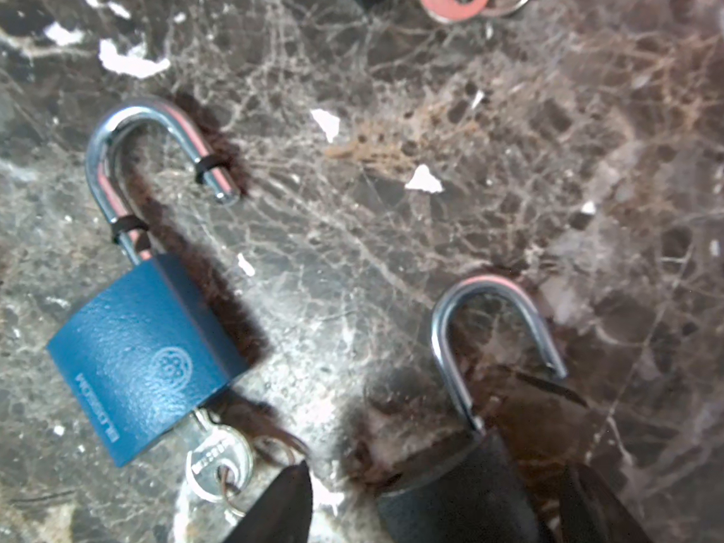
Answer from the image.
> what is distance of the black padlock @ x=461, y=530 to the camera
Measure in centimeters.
Roughly 8.9 cm.
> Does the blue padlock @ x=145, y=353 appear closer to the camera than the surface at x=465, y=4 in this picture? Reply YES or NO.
NO
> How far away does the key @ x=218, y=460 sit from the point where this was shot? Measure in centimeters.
11.5 cm or so.
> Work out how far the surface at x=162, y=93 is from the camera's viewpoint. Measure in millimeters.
The camera is 121 mm from the surface at x=162, y=93.
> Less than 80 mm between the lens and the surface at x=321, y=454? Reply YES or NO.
NO
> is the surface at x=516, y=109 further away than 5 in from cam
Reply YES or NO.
NO
